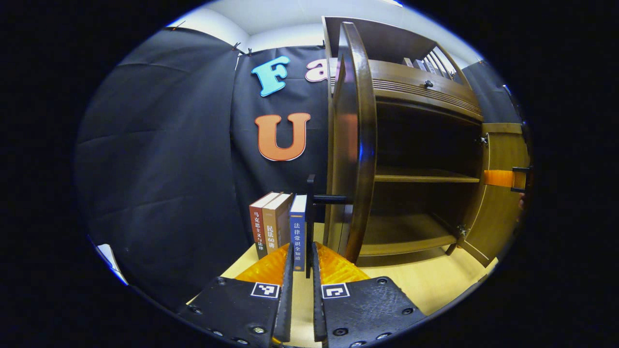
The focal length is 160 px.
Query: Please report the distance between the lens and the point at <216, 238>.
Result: 0.641 metres
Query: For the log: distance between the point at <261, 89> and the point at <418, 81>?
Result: 0.783 metres
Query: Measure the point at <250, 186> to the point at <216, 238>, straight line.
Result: 0.382 metres
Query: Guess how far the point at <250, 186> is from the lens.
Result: 0.827 metres
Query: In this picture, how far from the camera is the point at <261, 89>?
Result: 0.726 metres
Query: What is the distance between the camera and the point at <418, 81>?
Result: 0.243 metres
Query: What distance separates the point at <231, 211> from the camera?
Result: 0.741 metres
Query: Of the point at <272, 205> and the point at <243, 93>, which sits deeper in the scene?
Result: the point at <243, 93>
